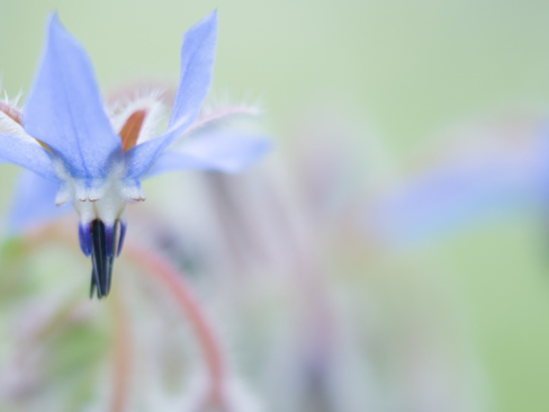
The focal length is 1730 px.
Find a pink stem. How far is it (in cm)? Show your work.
Position in the image: (174, 290)
Opposite edges: (47, 223), (225, 361)
Size in the image = √((225 - 47)² + (361 - 223)²) = 225 px
True size ≈ 1.6 cm
Depth = focal length × true size / size in the image = 1730 × 1.6 / 225 = 12.3 cm
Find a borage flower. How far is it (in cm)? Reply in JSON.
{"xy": [88, 139], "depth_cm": 10.3}
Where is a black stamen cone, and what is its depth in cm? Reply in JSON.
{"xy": [100, 260], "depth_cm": 10.8}
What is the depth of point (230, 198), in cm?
13.6
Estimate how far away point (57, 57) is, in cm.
9.6
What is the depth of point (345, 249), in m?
0.163
